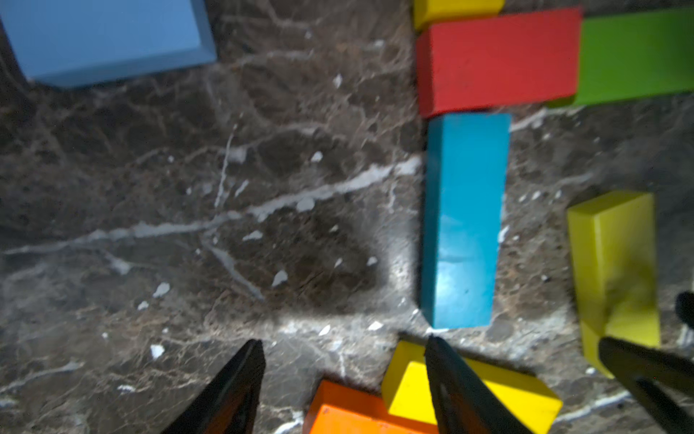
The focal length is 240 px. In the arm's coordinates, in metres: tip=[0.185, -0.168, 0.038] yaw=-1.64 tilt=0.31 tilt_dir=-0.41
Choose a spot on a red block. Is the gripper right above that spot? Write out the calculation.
Red block: at (502, 60)
Going straight down, the gripper lands at: (335, 308)
Error right in the picture ≈ 0.063 m
Error up in the picture ≈ 0.103 m
Picture right, in the arm's axes = (cos(yaw), sin(yaw)) = (cos(-1.64), sin(-1.64)) = (-0.069, -0.998)
Picture up, in the arm's axes = (-sin(yaw), cos(yaw)) = (0.998, -0.069)
Move = error right × picture right + error up × picture up = 0.063 × (-0.069, -0.998) + 0.103 × (0.998, -0.069) = (0.098, -0.070) m
Target = tip + move = (0.185, -0.168) + (0.098, -0.070) = (0.283, -0.238) m
Distance to move = √(0.098² + (-0.070)²) = 0.120 m
Lined up (within 0.02 m)? 0.120 ≥ 0.02, so no
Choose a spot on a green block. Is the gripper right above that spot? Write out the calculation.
Green block: at (622, 60)
Going straight down, the gripper lands at: (335, 308)
Error right in the picture ≈ 0.114 m
Error up in the picture ≈ 0.103 m
Picture right, in the arm's axes = (cos(yaw), sin(yaw)) = (cos(-1.64), sin(-1.64)) = (-0.069, -0.998)
Picture up, in the arm's axes = (-sin(yaw), cos(yaw)) = (0.998, -0.069)
Move = error right × picture right + error up × picture up = 0.114 × (-0.069, -0.998) + 0.103 × (0.998, -0.069) = (0.095, -0.121) m
Target = tip + move = (0.185, -0.168) + (0.095, -0.121) = (0.280, -0.289) m
Distance to move = √(0.095² + (-0.121)²) = 0.154 m
Lined up (within 0.02 m)? 0.154 ≥ 0.02, so no
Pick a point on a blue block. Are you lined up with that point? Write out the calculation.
Blue block: at (468, 137)
Going straight down, the gripper lands at: (335, 308)
Error right in the picture ≈ 0.052 m
Error up in the picture ≈ 0.076 m
Picture right, in the arm's axes = (cos(yaw), sin(yaw)) = (cos(-1.64), sin(-1.64)) = (-0.069, -0.998)
Picture up, in the arm's axes = (-sin(yaw), cos(yaw)) = (0.998, -0.069)
Move = error right × picture right + error up × picture up = 0.052 × (-0.069, -0.998) + 0.076 × (0.998, -0.069) = (0.072, -0.057) m
Target = tip + move = (0.185, -0.168) + (0.072, -0.057) = (0.257, -0.225) m
Distance to move = √(0.072² + (-0.057)²) = 0.092 m
Lined up (within 0.02 m)? 0.092 ≥ 0.02, so no
